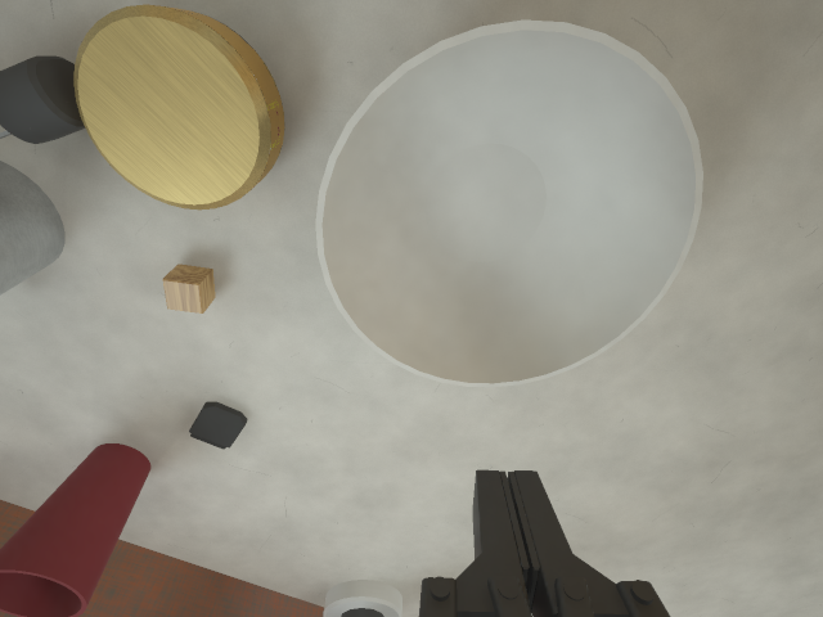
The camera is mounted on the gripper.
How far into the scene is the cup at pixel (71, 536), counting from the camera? 28.3cm
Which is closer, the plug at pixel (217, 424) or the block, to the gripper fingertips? the block
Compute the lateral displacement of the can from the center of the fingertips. 13.3cm to the left
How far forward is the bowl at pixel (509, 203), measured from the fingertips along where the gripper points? 14.9cm
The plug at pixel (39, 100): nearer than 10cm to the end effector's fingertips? no
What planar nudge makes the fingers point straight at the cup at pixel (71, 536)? 25.8cm to the left and 14.8cm down
